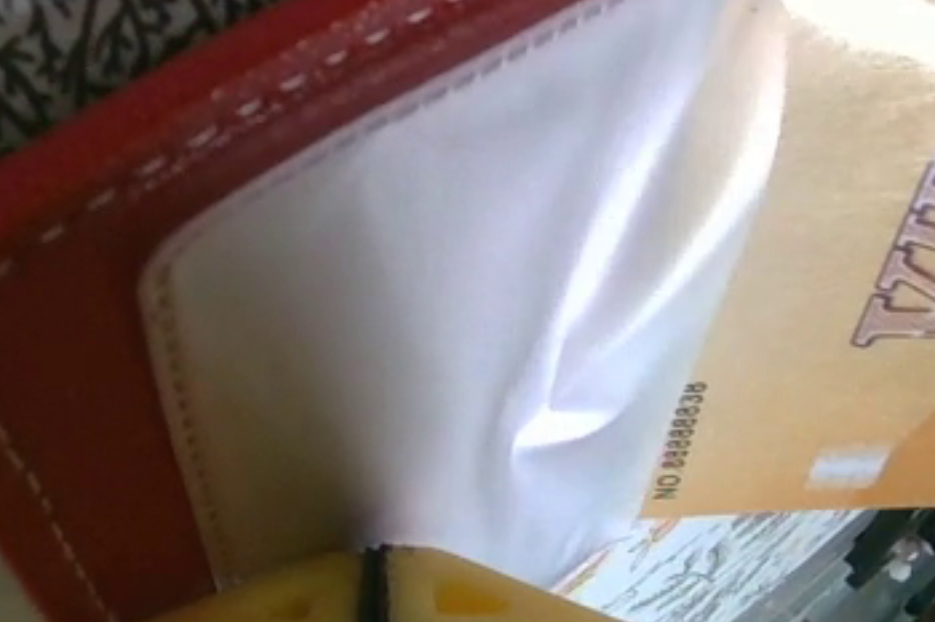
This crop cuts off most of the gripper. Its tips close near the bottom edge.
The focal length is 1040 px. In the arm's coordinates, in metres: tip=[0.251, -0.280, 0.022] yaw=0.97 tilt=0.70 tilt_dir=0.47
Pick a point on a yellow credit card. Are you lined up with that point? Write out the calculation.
Yellow credit card: at (904, 238)
Spot straight below the gripper: (312, 519)
Gap right in the picture ≈ 0.052 m
Gap up in the picture ≈ 0.023 m
Picture right, in the arm's axes = (cos(yaw), sin(yaw)) = (cos(0.97), sin(0.97)) = (0.565, 0.825)
Picture up, in the arm's axes = (-sin(yaw), cos(yaw)) = (-0.825, 0.565)
Move = gap right * picture right + gap up * picture up = 0.052 * (0.565, 0.825) + 0.023 * (-0.825, 0.565) = (0.010, 0.056) m
Goal = tip + move = (0.251, -0.280) + (0.010, 0.056) = (0.261, -0.224) m
Length of the move = sqrt(0.010^2 + 0.056^2) = 0.057 m
Lined up (within 0.02 m)? 0.057 >= 0.02, so no
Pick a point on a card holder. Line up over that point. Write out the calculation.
Card holder: at (49, 372)
Spot straight below the gripper: (312, 519)
Gap right in the picture ≈ -0.019 m
Gap up in the picture ≈ 0.043 m
Picture right, in the arm's axes = (cos(yaw), sin(yaw)) = (cos(0.97), sin(0.97)) = (0.565, 0.825)
Picture up, in the arm's axes = (-sin(yaw), cos(yaw)) = (-0.825, 0.565)
Move = gap right * picture right + gap up * picture up = -0.019 * (0.565, 0.825) + 0.043 * (-0.825, 0.565) = (-0.046, 0.009) m
Goal = tip + move = (0.251, -0.280) + (-0.046, 0.009) = (0.205, -0.271) m
Length of the move = sqrt((-0.046)^2 + 0.009^2) = 0.047 m
Lined up to begin with (within 0.02 m)? 0.047 >= 0.02, so no
